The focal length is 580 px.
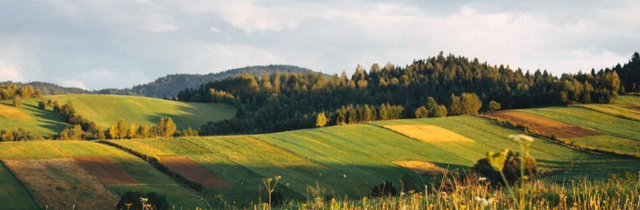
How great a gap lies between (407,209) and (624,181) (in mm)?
14415

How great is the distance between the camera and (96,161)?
2636 inches

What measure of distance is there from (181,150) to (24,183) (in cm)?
2219

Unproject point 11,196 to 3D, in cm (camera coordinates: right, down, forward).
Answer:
(-2907, 863, 5277)

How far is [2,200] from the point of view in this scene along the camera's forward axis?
5150 centimetres

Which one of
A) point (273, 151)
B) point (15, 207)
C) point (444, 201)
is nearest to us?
point (444, 201)

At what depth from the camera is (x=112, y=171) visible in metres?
63.6

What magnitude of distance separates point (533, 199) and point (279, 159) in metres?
56.6

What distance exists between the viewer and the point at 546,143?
256ft

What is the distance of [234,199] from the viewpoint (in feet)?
178

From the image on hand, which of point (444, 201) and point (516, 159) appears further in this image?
point (516, 159)

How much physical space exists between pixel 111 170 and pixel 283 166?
19.5m

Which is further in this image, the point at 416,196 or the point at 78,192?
the point at 78,192

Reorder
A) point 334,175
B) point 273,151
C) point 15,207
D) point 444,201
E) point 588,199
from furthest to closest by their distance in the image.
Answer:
point 273,151, point 334,175, point 15,207, point 588,199, point 444,201

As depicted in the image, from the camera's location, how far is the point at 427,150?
252 feet

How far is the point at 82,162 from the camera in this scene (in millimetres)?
66200

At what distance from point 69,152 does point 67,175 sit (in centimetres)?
1081

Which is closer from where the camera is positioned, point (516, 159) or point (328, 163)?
point (516, 159)

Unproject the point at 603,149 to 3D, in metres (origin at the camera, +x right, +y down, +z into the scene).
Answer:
(34.58, 5.60, 73.01)

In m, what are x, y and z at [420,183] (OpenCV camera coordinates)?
(10.28, 8.12, 60.38)

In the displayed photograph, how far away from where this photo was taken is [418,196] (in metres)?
11.7

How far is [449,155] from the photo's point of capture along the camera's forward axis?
242 ft

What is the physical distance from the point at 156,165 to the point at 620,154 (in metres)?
54.7
